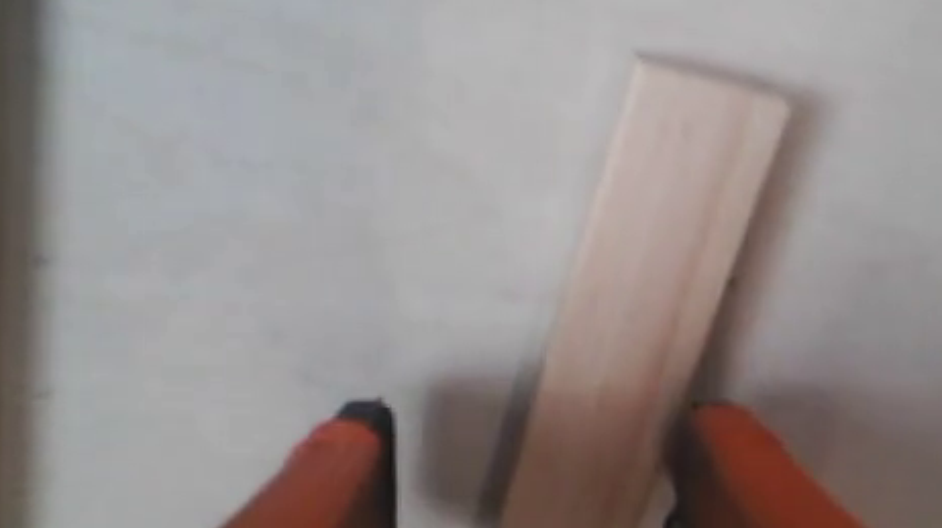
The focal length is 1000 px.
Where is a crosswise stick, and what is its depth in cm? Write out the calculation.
Position in the image: (696, 143)
Edges: (536, 395), (662, 436)
Span in the image = √((662 − 536)² + (436 − 395)²) = 133 px
True span ≈ 1.7 cm
Distance from the camera = focal length × true span / span in the image = 1000 × 1.7 / 133 = 12.8 cm
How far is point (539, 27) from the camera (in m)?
0.117
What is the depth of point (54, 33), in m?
0.118
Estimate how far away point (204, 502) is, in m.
0.137
